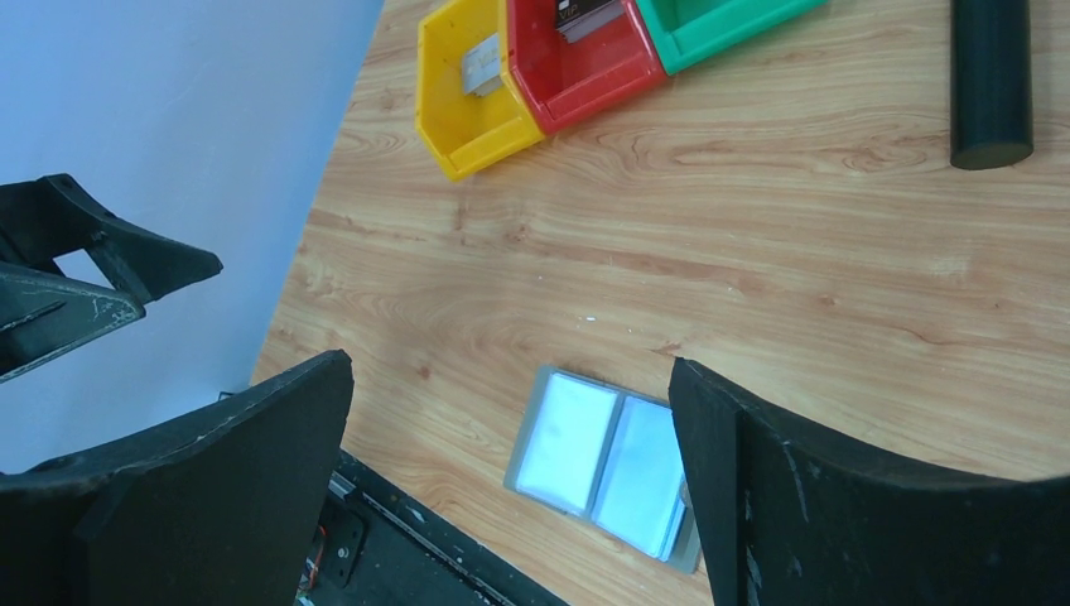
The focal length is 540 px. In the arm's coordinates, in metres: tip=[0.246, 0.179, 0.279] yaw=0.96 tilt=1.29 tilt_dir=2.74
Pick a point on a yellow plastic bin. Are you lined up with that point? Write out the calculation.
Yellow plastic bin: pixel (473, 148)
Going straight down, the gripper lands at: (762, 438)
Error right in the picture ~ -0.220 m
Error up in the picture ~ 0.288 m
Picture right, in the arm's axes = (cos(yaw), sin(yaw)) = (cos(0.96), sin(0.96)) = (0.574, 0.819)
Picture up, in the arm's axes = (-sin(yaw), cos(yaw)) = (-0.819, 0.574)
Move = error right * picture right + error up * picture up = -0.220 * (0.574, 0.819) + 0.288 * (-0.819, 0.574) = (-0.362, -0.015) m
Goal = tip + move = (0.246, 0.179) + (-0.362, -0.015) = (-0.116, 0.164) m
Length of the move = sqrt((-0.362)**2 + (-0.015)**2) = 0.362 m
Lined up (within 0.02 m)? 0.362 >= 0.02, so no
